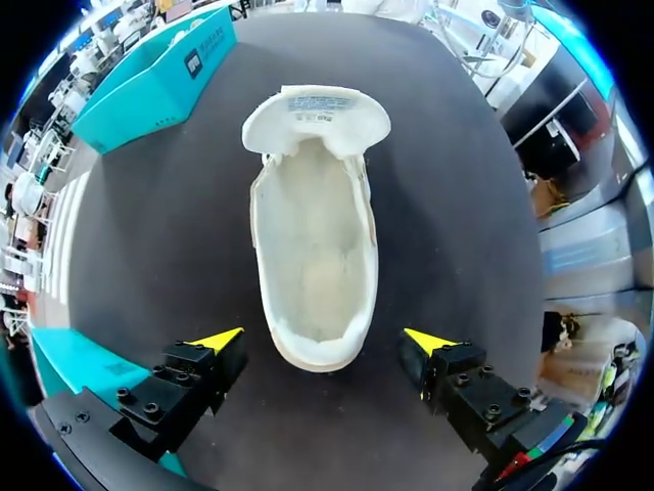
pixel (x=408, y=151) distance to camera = 27 cm
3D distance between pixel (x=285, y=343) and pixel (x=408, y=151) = 28 cm
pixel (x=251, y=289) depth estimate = 23 cm
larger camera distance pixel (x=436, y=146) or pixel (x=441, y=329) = pixel (x=436, y=146)
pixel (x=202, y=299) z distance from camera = 22 cm
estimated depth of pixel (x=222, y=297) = 22 cm
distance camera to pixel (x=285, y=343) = 11 cm
